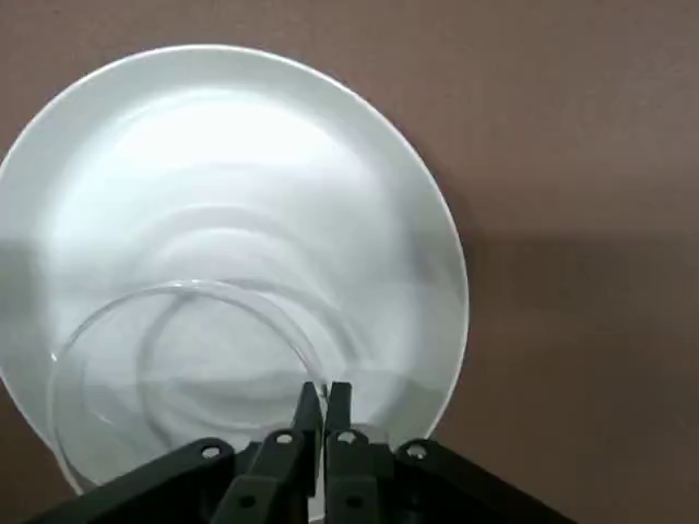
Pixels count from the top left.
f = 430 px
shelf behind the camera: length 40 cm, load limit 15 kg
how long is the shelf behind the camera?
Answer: the shelf is 40 cm long.
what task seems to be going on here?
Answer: gripping a clear round container
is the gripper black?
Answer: yes, the gripper is black.
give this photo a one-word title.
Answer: tableware
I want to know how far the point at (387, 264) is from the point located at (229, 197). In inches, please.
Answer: 2.6
